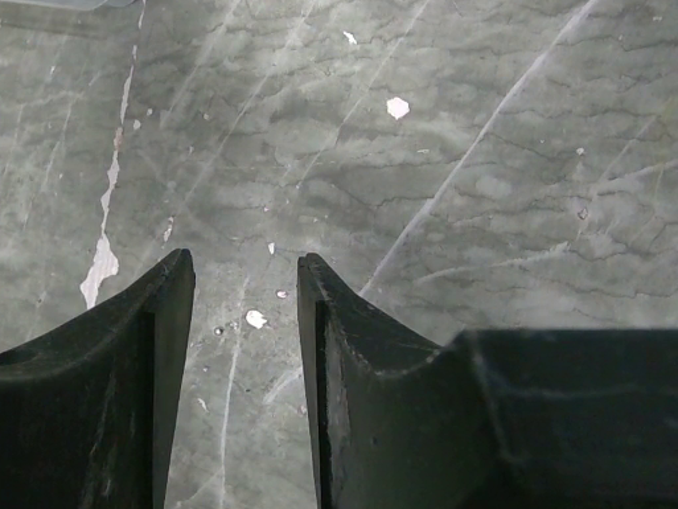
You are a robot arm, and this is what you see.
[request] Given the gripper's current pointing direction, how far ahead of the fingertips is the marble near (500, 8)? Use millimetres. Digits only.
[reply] 63
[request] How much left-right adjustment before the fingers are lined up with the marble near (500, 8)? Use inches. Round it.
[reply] right by 3
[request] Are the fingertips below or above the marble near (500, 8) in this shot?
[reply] below
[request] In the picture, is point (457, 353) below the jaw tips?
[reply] yes
